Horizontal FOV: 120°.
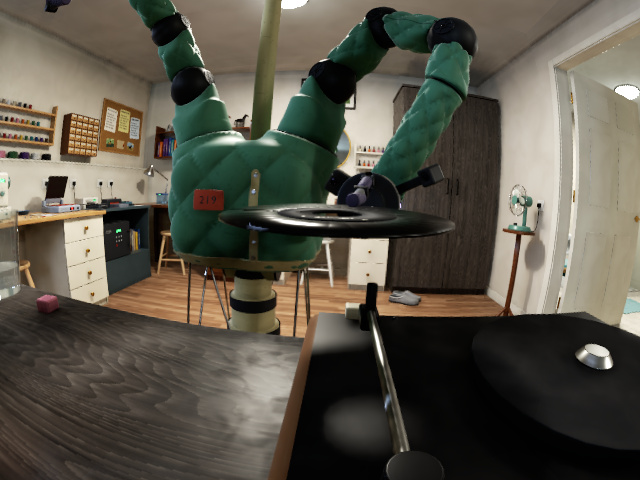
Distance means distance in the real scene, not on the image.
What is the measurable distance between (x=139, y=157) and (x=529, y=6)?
4232mm

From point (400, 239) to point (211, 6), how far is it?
100.72 inches

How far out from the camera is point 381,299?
2.65 m

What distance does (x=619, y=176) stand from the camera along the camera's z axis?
1.57 m

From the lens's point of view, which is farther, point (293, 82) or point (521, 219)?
point (293, 82)

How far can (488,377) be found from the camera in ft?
0.48

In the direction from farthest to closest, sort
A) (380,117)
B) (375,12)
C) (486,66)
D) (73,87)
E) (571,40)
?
(380,117), (486,66), (73,87), (571,40), (375,12)

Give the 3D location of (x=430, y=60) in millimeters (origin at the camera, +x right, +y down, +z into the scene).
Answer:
(196, -318, 453)

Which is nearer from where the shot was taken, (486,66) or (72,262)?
(72,262)

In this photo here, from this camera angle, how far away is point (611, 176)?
62.22 inches

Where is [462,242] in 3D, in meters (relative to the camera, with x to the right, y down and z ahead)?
(1.366, 0.024, 2.715)

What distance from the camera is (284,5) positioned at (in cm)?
168.7

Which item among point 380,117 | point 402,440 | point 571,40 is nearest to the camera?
point 402,440

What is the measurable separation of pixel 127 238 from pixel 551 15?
392.9cm

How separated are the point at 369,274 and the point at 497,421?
2770 mm

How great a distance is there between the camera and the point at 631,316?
1.86 m

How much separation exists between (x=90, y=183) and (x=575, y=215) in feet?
13.71

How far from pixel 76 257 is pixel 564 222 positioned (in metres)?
3.48

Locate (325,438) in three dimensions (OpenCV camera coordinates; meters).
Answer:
(0.003, 0.092, 0.121)

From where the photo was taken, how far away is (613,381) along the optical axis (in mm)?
114

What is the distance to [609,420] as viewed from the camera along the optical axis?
8.5cm

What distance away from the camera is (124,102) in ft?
9.16

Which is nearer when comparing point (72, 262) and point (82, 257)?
point (72, 262)
